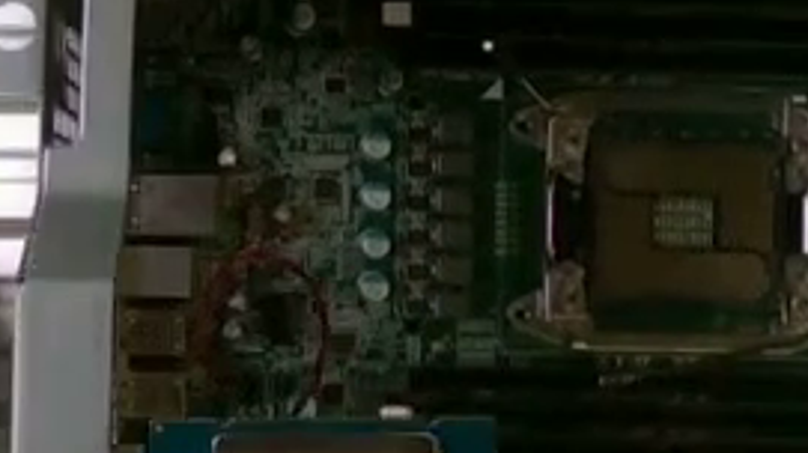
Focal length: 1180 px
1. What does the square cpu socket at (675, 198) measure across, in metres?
approximately 0.075 metres
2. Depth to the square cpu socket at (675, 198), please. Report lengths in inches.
approximately 13.7 inches
